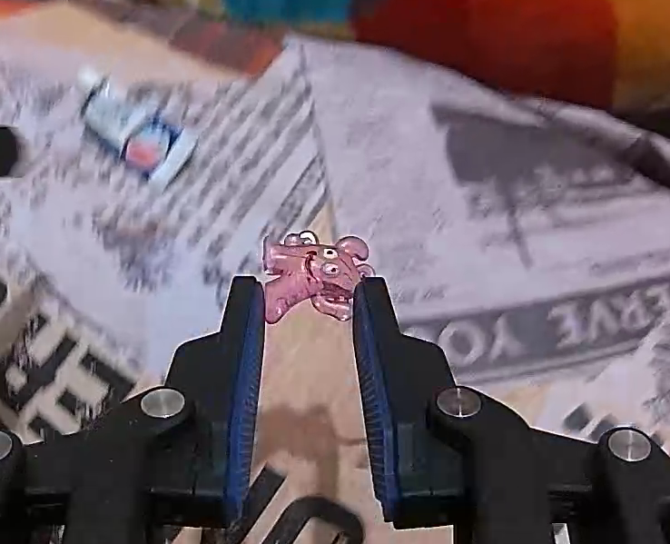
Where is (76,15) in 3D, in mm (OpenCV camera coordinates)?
(-188, -179, 344)

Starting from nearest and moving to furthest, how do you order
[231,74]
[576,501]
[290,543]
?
[576,501]
[290,543]
[231,74]

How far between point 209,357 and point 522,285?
0.484ft

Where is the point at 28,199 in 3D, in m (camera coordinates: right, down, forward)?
(-0.154, -0.031, 0.251)

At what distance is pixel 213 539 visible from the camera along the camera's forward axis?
16.7 cm

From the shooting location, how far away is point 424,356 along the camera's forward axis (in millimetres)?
96

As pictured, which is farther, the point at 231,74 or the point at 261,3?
the point at 261,3

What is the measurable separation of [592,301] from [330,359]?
0.336ft

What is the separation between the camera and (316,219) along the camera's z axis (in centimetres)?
22.9

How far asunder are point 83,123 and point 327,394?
0.655 feet

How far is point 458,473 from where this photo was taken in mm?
75

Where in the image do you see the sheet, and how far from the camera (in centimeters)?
(544,247), 21.6 centimeters

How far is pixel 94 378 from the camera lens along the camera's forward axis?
201mm

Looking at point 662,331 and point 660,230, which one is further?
point 660,230

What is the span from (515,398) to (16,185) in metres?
0.25

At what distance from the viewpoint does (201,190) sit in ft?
0.80

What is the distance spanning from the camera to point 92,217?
241 millimetres

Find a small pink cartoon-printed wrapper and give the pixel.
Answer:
(316,272)

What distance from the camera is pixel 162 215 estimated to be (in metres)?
0.24
